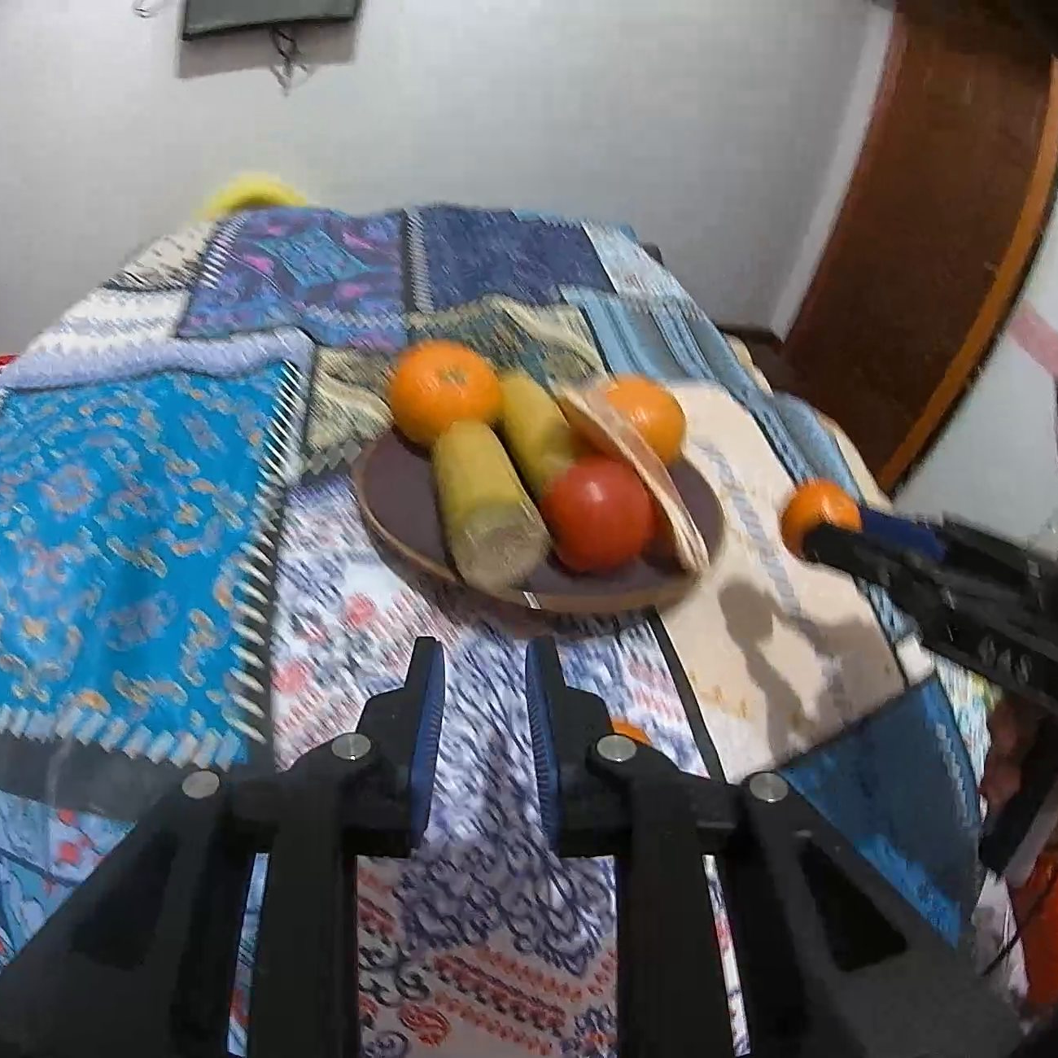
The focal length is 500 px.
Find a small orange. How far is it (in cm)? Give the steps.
Position in the image: (441, 383)
Opposite edges: (389, 406), (493, 370)
Size in pixels = sqrt((493 - 389)^2 + (406 - 370)^2) = 110 px
True size: about 6.1 cm
Distance = focal length * true size / size in pixels = 500 * 6.1 / 110 = 27.7 cm
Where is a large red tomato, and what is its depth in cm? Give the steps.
Position in the image: (595, 509)
Opposite edges: (579, 459), (619, 566)
Size in pixels = sqrt((619 - 579)^2 + (566 - 459)^2) = 114 px
True size: about 4.8 cm
Distance = focal length * true size / size in pixels = 500 * 4.8 / 114 = 21.1 cm
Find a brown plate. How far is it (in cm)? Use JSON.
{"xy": [391, 475], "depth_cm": 24.6}
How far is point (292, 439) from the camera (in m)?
0.276
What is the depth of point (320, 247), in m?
0.422
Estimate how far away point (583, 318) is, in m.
0.418
